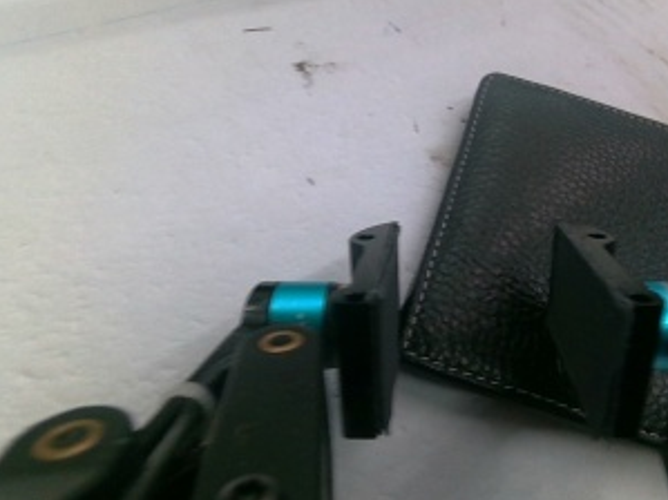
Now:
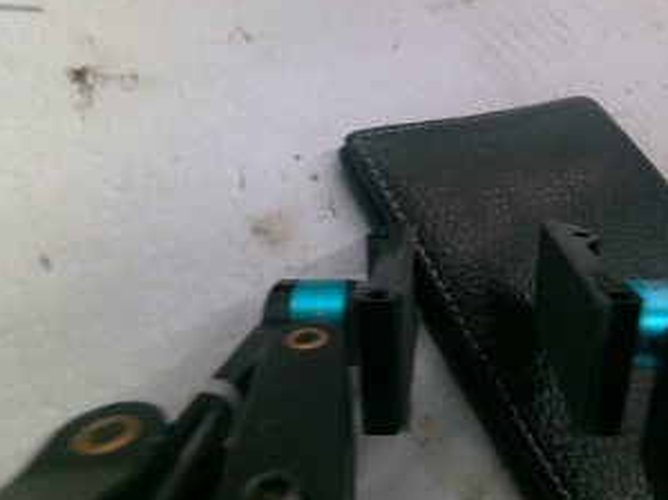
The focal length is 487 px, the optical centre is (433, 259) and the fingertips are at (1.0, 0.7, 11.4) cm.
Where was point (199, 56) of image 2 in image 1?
[369, 46]
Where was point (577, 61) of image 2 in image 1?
[657, 16]
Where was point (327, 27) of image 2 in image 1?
[450, 15]
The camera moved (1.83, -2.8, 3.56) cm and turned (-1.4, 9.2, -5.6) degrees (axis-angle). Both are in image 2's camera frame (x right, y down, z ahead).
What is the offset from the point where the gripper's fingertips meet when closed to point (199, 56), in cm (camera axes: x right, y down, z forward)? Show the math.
Match in image 1: (369, 46)
Lens distortion: small
Without the rotation = (369, 46) rotated by (1.4, -9.2, 5.6) degrees = (309, 15)
Shift in x = 309 - 199 = 110 px
Pixels from centre = 309 - 433 = -124 px
Depth = (focal length * move right - pixels from centre * move ahead) / shift = (487 * 1.83 - (-124) * 3.56) / 110 = (891.21 - (-441.44)) / 110 = 1332.65 / 110 = 12.1 cm
Right of the camera = (x - centre x) * depth / focal length = (199 - 433) * 12.1 / 487 = -5.8 cm
Down from the camera = (y - centre y) * depth / focal length = (56 - 259) * 12.1 / 487 = -5.0 cm
From the fingertips = (right, down, depth) - fingertips = (-5.8, -5.0, 12.1) - (1.0, 0.7, 11.4) = (-6.8, -5.7, 0.7) cm
Would the fingertips close on that exact spot? no
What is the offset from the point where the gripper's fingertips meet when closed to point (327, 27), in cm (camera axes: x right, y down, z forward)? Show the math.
Match in image 1: (450, 15)
Lens distortion: small
Without the rotation = (450, 15) rotated by (1.4, -9.2, 5.6) degrees = (396, -2)
Shift in x = 396 - 327 = 69 px
Pixels from centre = 396 - 433 = -37 px
Depth = (focal length * move right - pixels from centre * move ahead) / shift = (487 * 1.83 - (-37) * 3.56) / 69 = (891.21 - (-131.72)) / 69 = 1022.93 / 69 = 14.8 cm
Right of the camera = (x - centre x) * depth / focal length = (327 - 433) * 14.8 / 487 = -3.2 cm
Down from the camera = (y - centre y) * depth / focal length = (27 - 259) * 14.8 / 487 = -7.1 cm
From the fingertips = (right, down, depth) - fingertips = (-3.2, -7.1, 14.8) - (1.0, 0.7, 11.4) = (-4.2, -7.8, 3.4) cm
Would the fingertips close on that exact spot? no
